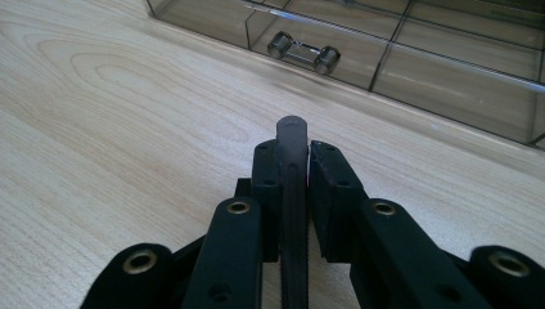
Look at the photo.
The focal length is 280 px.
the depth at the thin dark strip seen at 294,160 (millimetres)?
94mm
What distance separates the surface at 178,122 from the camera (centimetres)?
13.6cm
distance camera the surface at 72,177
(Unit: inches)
4.8in
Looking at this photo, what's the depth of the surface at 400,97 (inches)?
5.5in
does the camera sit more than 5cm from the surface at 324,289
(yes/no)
yes
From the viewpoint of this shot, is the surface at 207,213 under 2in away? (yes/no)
no
